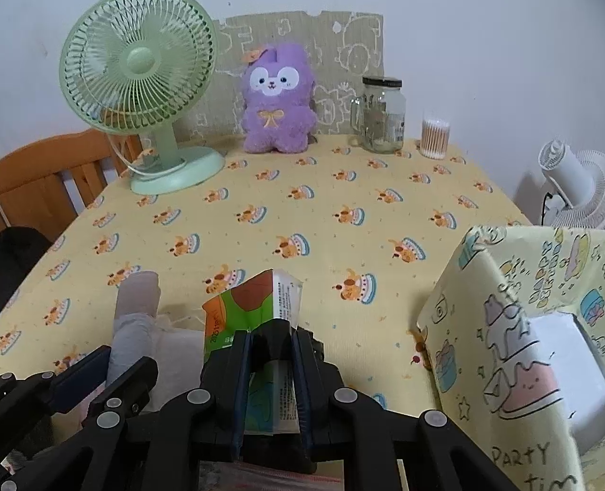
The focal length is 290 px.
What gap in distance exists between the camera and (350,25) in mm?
468

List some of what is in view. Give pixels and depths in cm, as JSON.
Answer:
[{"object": "glossy tissue pack", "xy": [258, 300], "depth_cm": 13.0}]

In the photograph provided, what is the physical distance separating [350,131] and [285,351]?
588 mm

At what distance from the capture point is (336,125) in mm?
605

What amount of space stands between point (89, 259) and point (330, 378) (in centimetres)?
33.9

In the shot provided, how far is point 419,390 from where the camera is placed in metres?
0.170

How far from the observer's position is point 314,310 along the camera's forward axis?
0.232 meters

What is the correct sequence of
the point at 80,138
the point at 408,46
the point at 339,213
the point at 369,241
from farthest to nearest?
the point at 80,138 > the point at 408,46 > the point at 339,213 > the point at 369,241

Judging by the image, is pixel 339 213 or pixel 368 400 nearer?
pixel 368 400

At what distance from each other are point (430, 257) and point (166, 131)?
0.430 metres

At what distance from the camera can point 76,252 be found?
305 mm

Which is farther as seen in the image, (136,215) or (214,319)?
(136,215)

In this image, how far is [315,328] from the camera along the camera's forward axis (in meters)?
0.217

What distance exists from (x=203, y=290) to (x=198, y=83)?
0.294 meters

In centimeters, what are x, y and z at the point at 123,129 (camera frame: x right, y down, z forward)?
(-23.9, -16.5, 32.6)

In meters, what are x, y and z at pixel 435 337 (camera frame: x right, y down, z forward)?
(0.089, 0.058, 0.172)

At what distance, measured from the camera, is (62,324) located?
0.693 ft

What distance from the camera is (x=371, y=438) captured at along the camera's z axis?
0.195 ft
